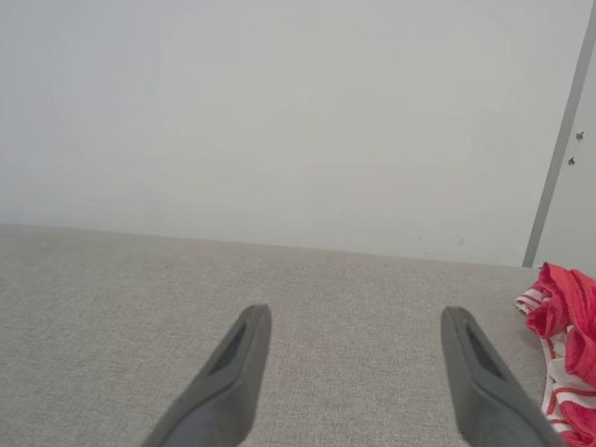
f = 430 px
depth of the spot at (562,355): 28.5 cm
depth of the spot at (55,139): 68.6 cm
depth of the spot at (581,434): 22.4 cm
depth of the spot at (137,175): 68.6 cm
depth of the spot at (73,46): 62.7 cm
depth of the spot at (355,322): 33.6 cm
